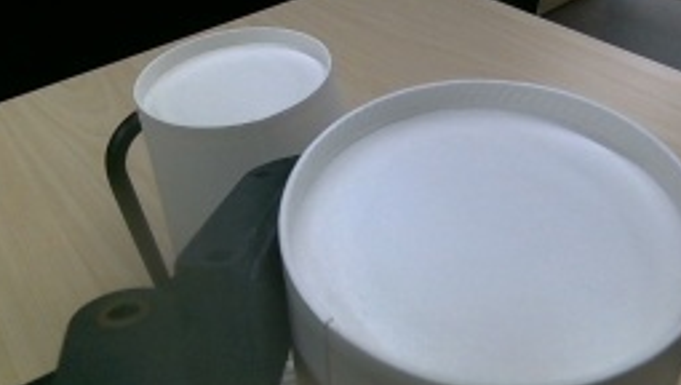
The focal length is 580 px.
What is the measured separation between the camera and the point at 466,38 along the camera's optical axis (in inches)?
18.87

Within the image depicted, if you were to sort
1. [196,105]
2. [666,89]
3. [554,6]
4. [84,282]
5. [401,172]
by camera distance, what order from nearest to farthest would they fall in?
1. [401,172]
2. [196,105]
3. [84,282]
4. [666,89]
5. [554,6]

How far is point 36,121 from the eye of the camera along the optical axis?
452mm

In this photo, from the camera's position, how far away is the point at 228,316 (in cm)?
7.3

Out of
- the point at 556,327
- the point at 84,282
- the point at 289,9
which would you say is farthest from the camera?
the point at 289,9

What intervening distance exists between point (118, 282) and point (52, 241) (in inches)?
2.30

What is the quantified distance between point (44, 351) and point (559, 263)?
0.279 meters

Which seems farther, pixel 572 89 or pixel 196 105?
pixel 572 89

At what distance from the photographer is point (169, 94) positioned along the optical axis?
159 millimetres

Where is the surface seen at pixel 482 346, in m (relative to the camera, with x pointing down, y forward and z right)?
(0.018, 0.069, 0.017)

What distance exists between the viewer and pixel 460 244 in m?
0.080

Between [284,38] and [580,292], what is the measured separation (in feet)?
0.427

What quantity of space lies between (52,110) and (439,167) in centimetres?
43.7

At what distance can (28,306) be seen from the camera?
1.033 feet

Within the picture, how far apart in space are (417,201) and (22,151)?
404 millimetres

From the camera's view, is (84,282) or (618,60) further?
(618,60)

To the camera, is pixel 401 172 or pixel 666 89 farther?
pixel 666 89

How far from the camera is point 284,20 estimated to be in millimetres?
542

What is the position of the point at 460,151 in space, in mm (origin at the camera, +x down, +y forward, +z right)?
(-7, 92, 20)

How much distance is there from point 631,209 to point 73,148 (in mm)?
404

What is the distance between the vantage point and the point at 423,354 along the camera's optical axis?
6.9 cm

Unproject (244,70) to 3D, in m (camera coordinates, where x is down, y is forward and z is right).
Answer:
(-0.034, 0.166, -0.026)

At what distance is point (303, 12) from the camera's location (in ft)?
1.812
